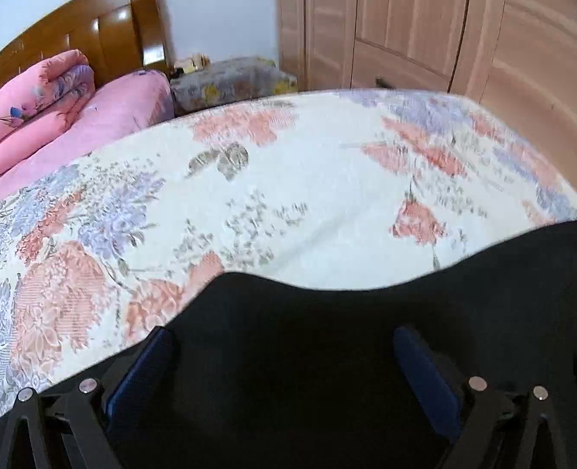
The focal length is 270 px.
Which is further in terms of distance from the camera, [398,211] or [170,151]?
[170,151]

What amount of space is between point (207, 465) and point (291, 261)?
10.9 cm

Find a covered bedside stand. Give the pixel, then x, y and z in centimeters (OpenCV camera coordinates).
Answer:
[231,80], at (-24.1, -67.7, 100.1)

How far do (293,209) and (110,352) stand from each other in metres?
0.139

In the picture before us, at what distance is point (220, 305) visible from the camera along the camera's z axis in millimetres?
110

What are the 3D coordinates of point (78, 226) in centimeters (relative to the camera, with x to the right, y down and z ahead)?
(-17.3, -1.1, 17.0)

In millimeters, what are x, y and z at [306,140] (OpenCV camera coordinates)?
(16, -83, 225)

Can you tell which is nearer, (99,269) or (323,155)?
(99,269)

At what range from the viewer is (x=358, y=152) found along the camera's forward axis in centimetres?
21.4

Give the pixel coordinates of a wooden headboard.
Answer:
[81,36]

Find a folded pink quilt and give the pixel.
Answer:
(26, 100)

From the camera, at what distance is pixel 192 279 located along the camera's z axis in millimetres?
137

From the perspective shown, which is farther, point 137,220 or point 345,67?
point 345,67

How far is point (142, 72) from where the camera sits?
898 millimetres

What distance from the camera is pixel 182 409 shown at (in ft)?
0.273

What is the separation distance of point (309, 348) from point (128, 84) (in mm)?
1160

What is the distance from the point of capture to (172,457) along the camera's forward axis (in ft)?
0.226

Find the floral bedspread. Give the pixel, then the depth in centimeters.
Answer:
(284,195), 17.9 centimeters

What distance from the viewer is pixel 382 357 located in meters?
0.096

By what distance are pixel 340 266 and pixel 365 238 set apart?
0.086 ft

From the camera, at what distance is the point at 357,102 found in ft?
0.956
